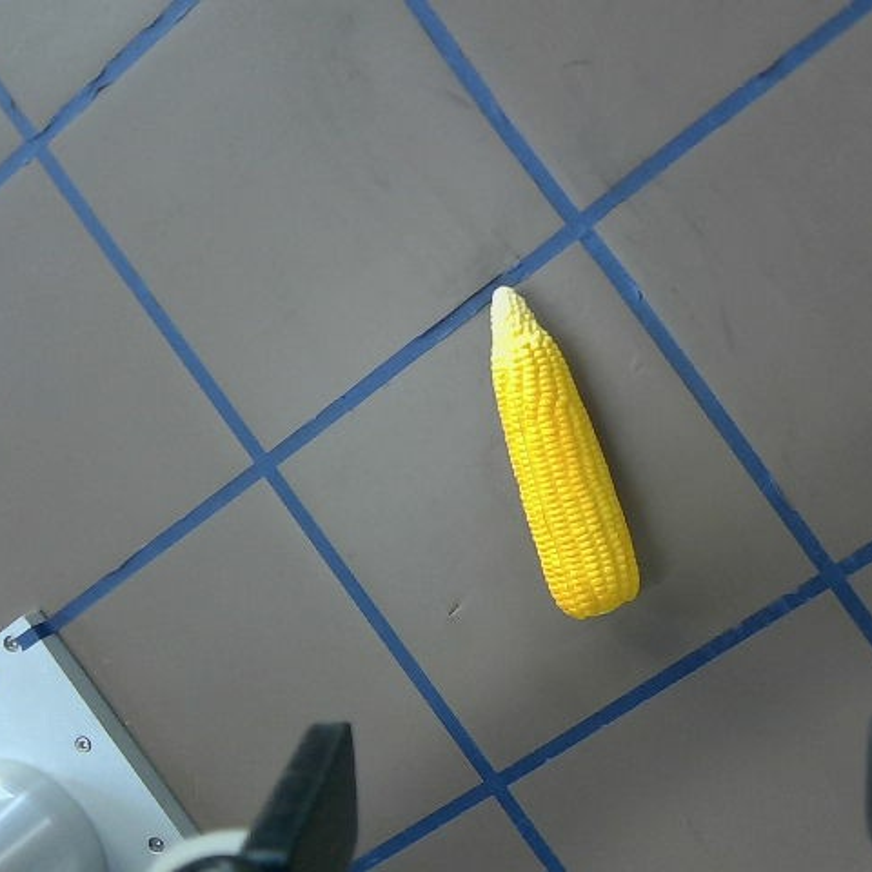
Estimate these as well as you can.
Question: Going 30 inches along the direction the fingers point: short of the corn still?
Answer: Nope.

